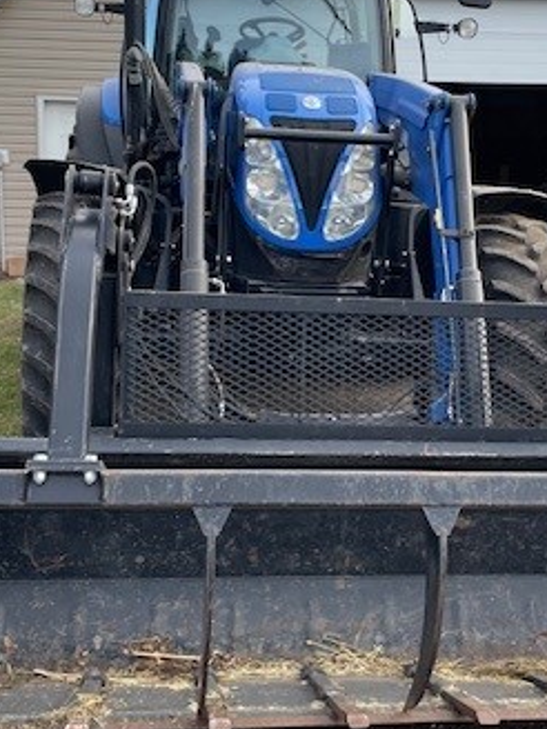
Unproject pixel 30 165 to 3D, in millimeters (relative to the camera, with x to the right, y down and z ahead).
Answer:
(-1232, -1013, 5496)

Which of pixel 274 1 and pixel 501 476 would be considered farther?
pixel 274 1

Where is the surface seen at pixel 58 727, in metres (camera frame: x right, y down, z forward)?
(-0.50, 0.85, 2.59)

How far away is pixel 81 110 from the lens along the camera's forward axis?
5.59m

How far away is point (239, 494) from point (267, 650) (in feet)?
2.41

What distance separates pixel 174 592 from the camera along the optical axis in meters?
3.10

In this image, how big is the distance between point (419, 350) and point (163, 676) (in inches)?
45.6

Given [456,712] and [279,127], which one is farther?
[279,127]

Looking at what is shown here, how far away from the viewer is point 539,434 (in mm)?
2998

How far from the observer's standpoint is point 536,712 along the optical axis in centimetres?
265

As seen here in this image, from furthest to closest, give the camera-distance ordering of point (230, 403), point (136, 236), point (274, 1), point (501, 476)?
1. point (274, 1)
2. point (136, 236)
3. point (230, 403)
4. point (501, 476)

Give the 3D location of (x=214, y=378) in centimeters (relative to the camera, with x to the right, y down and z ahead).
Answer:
(-16, 4, 304)

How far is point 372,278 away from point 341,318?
35.1 inches

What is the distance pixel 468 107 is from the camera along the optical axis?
357 centimetres

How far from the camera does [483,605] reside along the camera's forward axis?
315 cm

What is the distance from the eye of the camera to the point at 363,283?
3.90 m

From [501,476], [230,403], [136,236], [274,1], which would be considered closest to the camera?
[501,476]

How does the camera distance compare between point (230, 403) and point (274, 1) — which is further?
point (274, 1)

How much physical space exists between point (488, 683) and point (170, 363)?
1224 mm

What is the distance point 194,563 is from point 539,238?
1979 millimetres

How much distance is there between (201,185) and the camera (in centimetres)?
337

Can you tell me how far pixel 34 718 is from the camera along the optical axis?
103 inches

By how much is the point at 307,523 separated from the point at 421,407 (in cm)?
48
